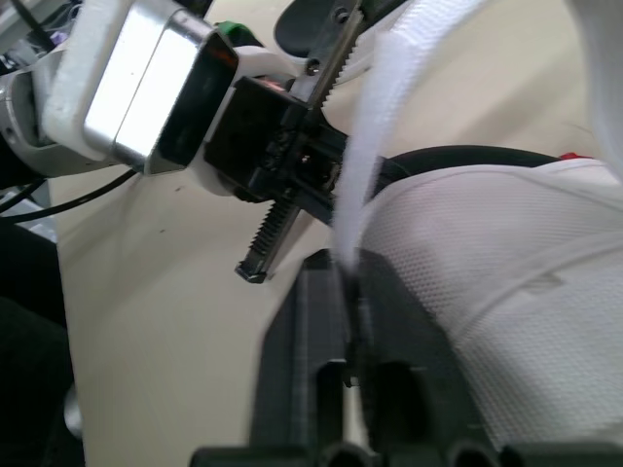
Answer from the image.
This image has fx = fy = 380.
Q1. Pick the farther one: pixel (x=186, y=259) or pixel (x=109, y=81).
A1. pixel (x=186, y=259)

Q2. What's the camera's distance to the white strap at (x=374, y=146) (cm)? Number only.
A2. 7.0

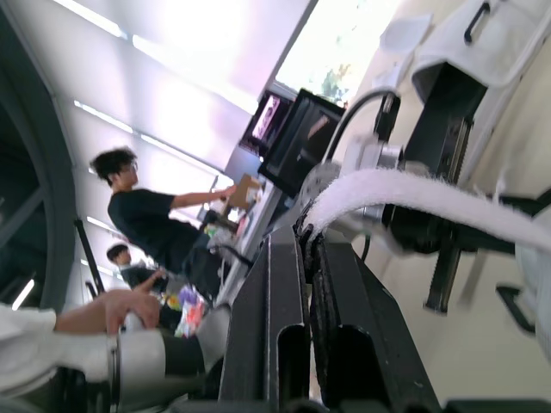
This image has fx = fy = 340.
Q3. Pick the farther one: pixel (x=448, y=275) or pixel (x=162, y=379).
A3. pixel (x=162, y=379)

Q4. What's the camera's distance to pixel (x=484, y=64) (cm)? Number only.
A4. 27.0

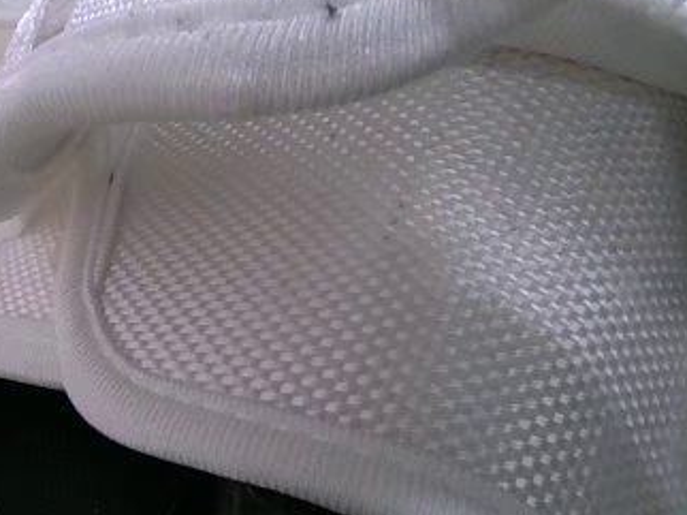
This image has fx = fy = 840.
Q5. What's the camera's distance to pixel (x=438, y=375) (cm)? Number only.
A5. 7.0

